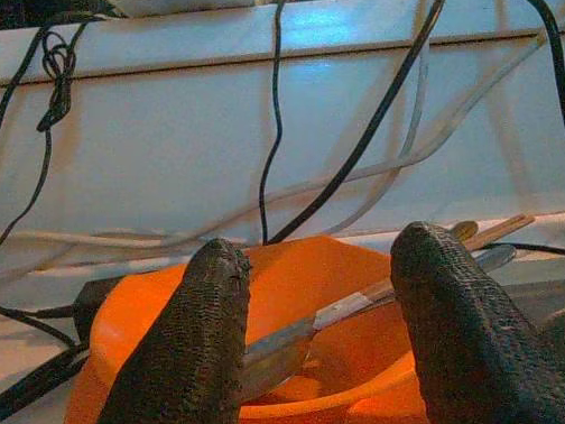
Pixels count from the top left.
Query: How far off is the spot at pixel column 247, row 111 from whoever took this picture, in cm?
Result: 37.3 centimeters
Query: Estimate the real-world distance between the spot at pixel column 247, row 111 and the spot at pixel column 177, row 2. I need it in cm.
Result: 9.4 centimeters
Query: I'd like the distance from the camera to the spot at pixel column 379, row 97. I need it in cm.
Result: 37.7 centimeters
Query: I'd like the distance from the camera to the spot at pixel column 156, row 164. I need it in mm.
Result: 380 millimeters
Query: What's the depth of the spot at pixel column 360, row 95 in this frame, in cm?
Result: 37.6 centimeters
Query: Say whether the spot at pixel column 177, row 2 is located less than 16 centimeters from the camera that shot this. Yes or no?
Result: No
